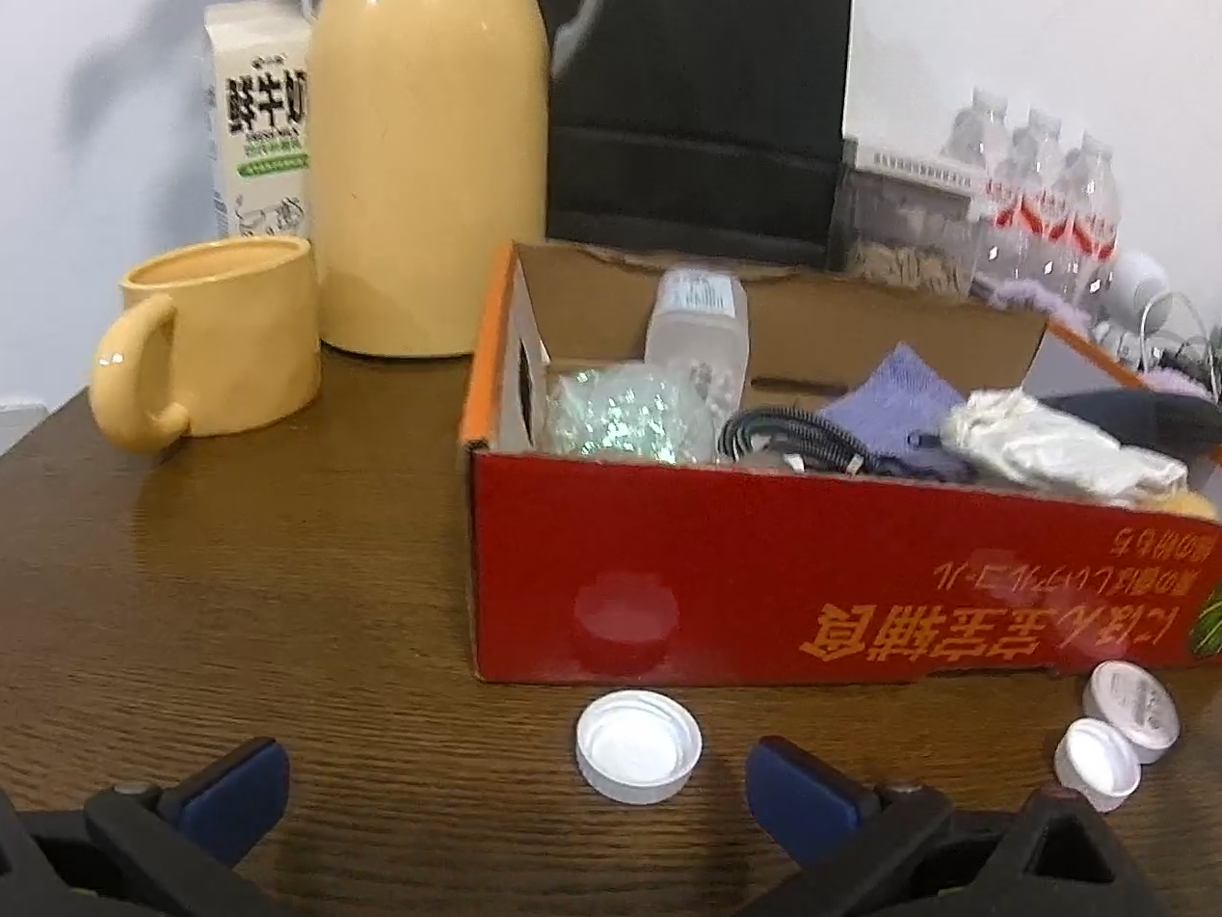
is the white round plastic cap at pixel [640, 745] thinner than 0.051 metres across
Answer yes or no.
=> Yes.
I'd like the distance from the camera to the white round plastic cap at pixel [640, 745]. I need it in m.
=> 0.164 metres.
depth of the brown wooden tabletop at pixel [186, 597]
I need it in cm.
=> 22.0 centimetres.
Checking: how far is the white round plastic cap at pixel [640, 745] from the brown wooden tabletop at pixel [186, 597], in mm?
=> 153 millimetres.
